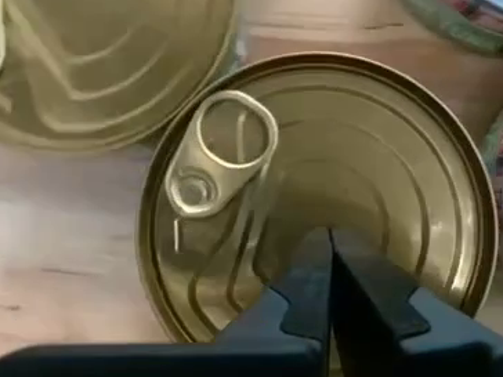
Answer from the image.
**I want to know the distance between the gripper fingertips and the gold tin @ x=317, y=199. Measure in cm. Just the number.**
1.3

